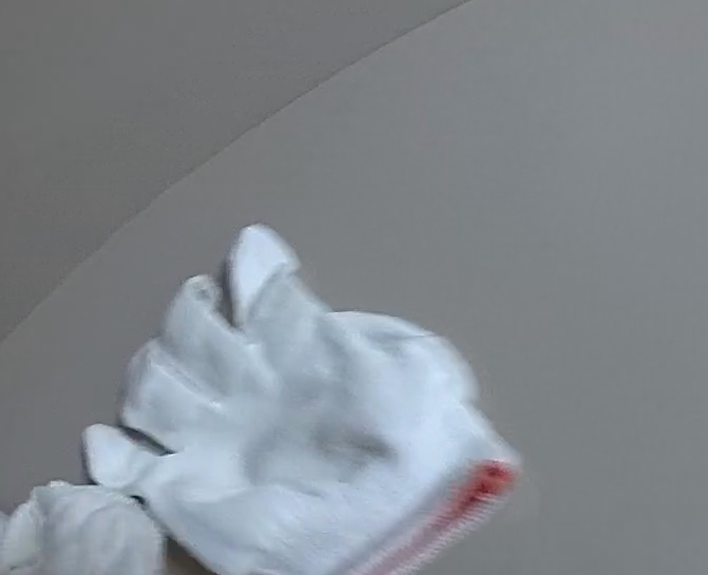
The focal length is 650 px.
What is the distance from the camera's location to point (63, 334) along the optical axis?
0.265 metres

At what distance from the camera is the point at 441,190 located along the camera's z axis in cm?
22.5

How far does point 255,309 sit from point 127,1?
0.457 feet

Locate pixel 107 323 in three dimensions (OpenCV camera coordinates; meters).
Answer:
(-0.103, 0.011, 0.256)

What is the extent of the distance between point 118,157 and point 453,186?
5.77 inches

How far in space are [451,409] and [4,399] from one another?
21.0 centimetres

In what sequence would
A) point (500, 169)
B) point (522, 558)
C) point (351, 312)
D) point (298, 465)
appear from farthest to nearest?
1. point (500, 169)
2. point (351, 312)
3. point (298, 465)
4. point (522, 558)

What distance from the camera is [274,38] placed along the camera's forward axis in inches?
10.61

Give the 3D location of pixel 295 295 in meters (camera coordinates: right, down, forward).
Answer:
(-0.017, 0.002, 0.195)

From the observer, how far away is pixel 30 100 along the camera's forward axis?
0.765ft

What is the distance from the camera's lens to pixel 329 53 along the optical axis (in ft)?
0.936

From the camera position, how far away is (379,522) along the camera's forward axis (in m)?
0.152

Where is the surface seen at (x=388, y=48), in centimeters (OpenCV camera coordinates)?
(1.2, -11.3, 29.1)

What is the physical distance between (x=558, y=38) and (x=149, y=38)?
6.61 inches

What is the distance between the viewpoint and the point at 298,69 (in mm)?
284

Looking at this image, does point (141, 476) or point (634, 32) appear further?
point (634, 32)

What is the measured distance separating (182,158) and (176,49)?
5.2 centimetres

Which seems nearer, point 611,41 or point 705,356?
point 705,356

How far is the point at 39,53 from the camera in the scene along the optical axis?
0.733 ft

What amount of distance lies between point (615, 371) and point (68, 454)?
0.642 feet

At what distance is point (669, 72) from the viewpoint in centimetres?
22.4

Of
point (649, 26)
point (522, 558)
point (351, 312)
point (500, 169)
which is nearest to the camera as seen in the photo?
point (522, 558)

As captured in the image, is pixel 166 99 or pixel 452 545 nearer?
pixel 452 545
